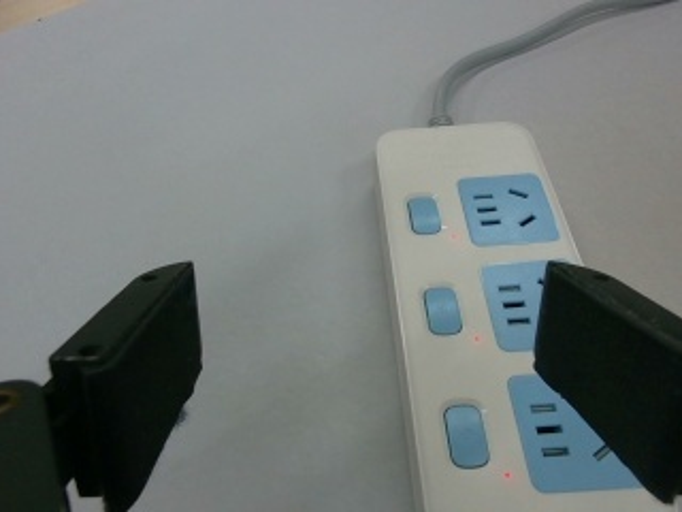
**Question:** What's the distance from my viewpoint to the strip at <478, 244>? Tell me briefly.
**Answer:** Looks like 7.2 inches.

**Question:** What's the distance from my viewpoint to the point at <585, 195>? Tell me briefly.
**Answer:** Looks like 9.1 inches.

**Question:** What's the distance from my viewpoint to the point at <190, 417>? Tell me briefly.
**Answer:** Looks like 7.0 inches.

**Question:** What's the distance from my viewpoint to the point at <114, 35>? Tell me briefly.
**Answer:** Looks like 12.5 inches.

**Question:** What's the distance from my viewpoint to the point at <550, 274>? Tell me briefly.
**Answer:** Looks like 3.6 inches.

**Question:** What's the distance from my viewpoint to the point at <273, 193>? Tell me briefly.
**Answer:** Looks like 9.3 inches.

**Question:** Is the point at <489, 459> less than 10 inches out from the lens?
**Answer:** yes

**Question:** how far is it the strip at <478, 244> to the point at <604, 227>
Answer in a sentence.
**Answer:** I get 3.2 inches.

